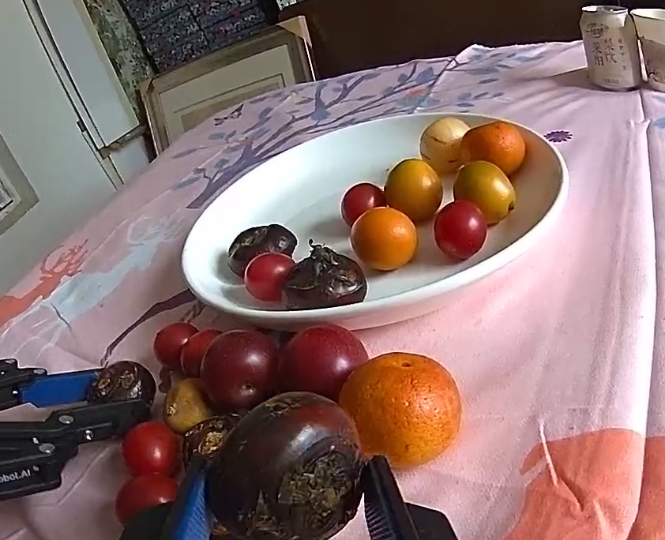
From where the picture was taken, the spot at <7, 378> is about 8.8 inches away.
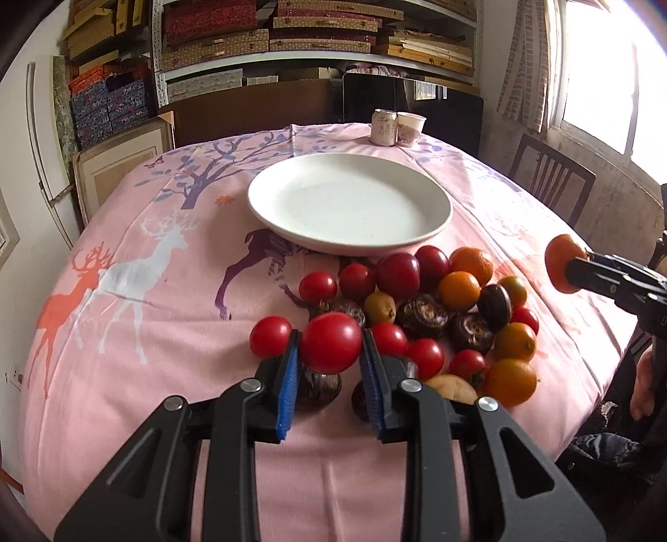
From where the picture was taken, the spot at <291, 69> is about 41.5 inches away.
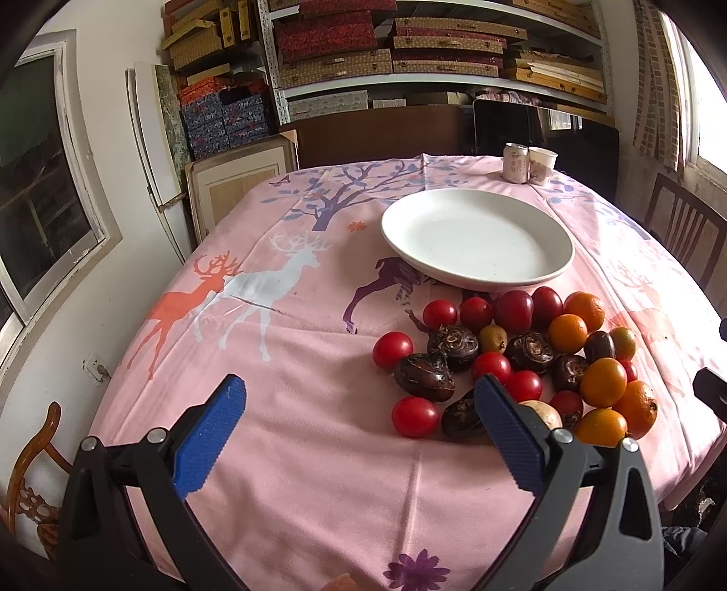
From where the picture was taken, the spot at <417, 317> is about 10.4 inches away.
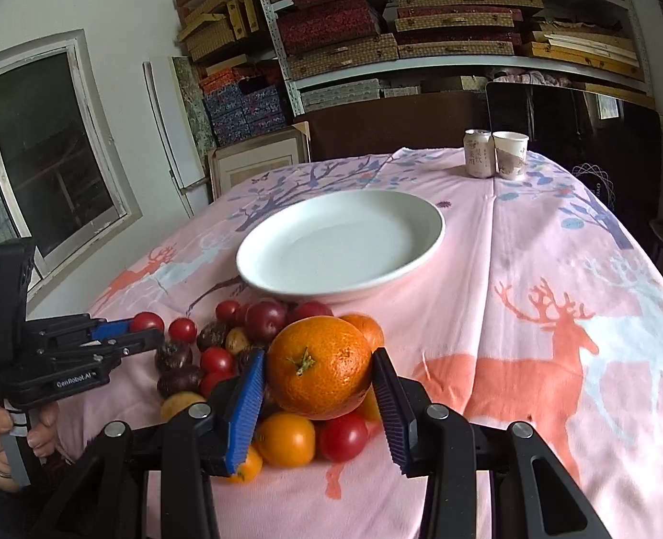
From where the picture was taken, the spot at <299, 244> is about 16.2 inches away.
